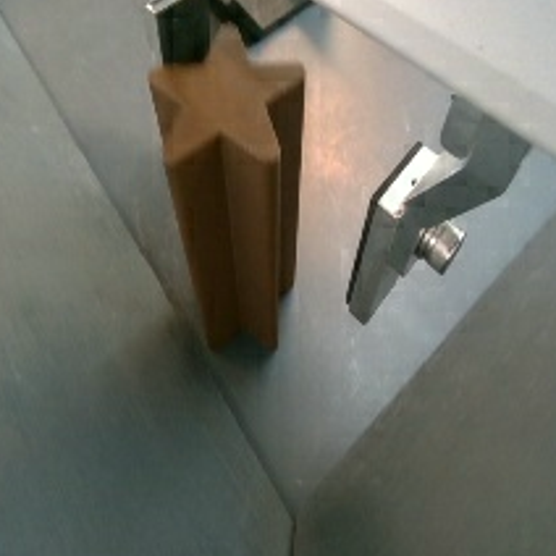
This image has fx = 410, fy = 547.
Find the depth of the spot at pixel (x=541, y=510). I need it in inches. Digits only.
4.6
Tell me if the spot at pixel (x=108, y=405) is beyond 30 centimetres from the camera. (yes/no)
no
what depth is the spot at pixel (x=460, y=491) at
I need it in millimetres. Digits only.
134
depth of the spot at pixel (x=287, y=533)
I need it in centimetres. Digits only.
15.8
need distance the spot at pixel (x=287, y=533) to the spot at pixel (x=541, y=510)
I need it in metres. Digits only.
0.084
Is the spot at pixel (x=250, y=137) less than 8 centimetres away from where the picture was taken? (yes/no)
no
